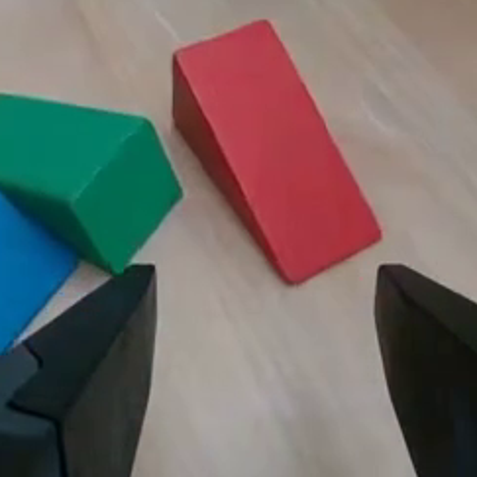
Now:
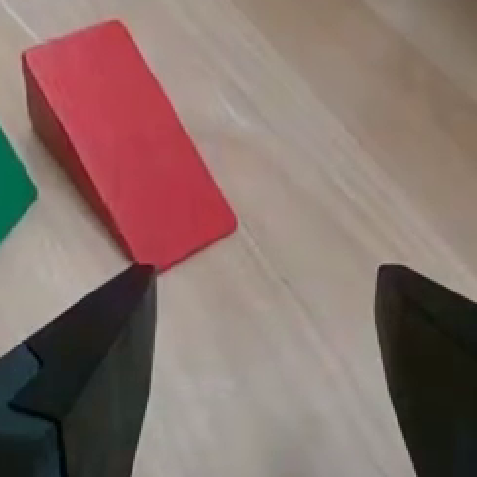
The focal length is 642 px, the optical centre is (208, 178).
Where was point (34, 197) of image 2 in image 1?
[179, 197]
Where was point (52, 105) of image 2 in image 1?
[201, 106]
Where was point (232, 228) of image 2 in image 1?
[377, 238]
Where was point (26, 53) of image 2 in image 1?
[177, 54]
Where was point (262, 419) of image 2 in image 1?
hidden
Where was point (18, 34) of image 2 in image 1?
[158, 30]
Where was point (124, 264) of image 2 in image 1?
[266, 269]
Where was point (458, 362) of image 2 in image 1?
on the gripper
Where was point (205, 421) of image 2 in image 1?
[349, 436]
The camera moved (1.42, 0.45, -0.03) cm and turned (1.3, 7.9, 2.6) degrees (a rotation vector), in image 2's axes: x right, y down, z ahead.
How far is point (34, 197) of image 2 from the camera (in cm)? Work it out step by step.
Match in image 1: (179, 197)
Lens distortion: small
With the camera's turn undone = (179, 197) rotated by (-1.3, -7.9, -2.6) degrees = (90, 215)
Disparity in x = 90 − 34 = 56 px
Pixels from centre = 90 − 208 = -118 px
Depth = (focal length × move right − pixels from centre × move ahead) ÷ disparity = (642 × 1.42 − (-118) × (-0.03)) ÷ 56 = (911.64 − 3.54) ÷ 56 = 908.1 ÷ 56 = 16.2 cm
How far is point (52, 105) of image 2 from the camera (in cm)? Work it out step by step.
Match in image 1: (201, 106)
Lens distortion: small
With the camera's turn undone = (201, 106) rotated by (-1.3, -7.9, -2.6) degrees = (109, 122)
Disparity in x = 109 − 52 = 57 px
Pixels from centre = 109 − 208 = -99 px
Depth = (focal length × move right − pixels from centre × move ahead) ÷ disparity = (642 × 1.42 − (-99) × (-0.03)) ÷ 57 = (911.64 − 2.97) ÷ 57 = 908.67 ÷ 57 = 15.9 cm
